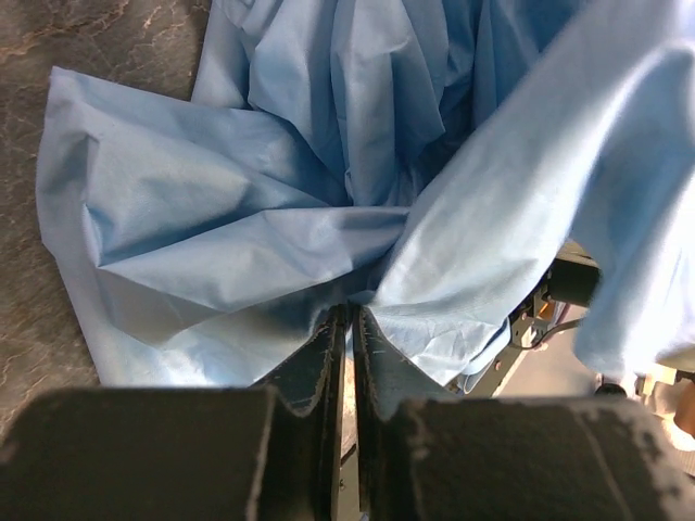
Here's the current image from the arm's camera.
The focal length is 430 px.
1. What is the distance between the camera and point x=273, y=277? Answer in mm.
Approx. 132 millimeters
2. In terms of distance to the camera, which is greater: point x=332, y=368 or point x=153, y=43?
Point x=153, y=43
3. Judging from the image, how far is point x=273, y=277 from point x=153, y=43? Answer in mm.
Approx. 89 millimeters
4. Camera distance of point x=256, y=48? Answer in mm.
Approx. 146 millimeters
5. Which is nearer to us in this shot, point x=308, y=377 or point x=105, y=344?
Point x=308, y=377
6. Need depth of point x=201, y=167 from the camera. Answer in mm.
Approx. 134 millimeters
